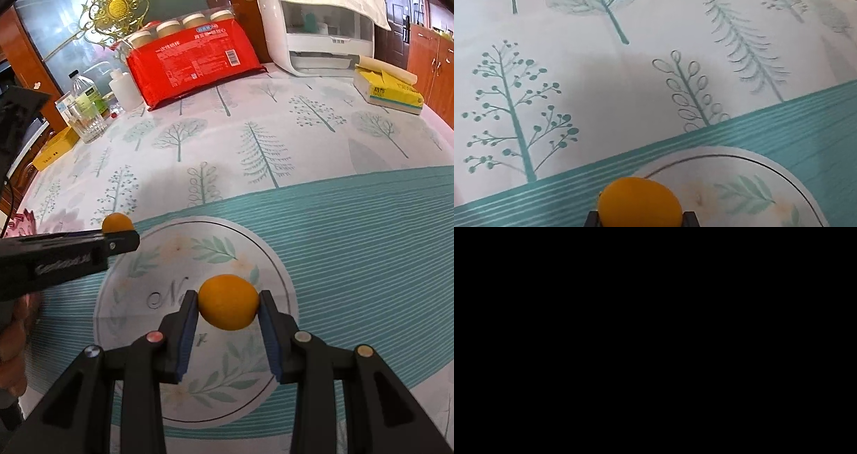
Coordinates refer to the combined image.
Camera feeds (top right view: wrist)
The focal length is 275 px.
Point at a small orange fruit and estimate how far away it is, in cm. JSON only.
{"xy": [639, 214], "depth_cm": 10.6}
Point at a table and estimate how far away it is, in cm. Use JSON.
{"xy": [593, 97], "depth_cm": 19.2}
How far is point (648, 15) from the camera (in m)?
0.228
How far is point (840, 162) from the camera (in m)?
0.200
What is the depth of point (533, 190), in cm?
16.5
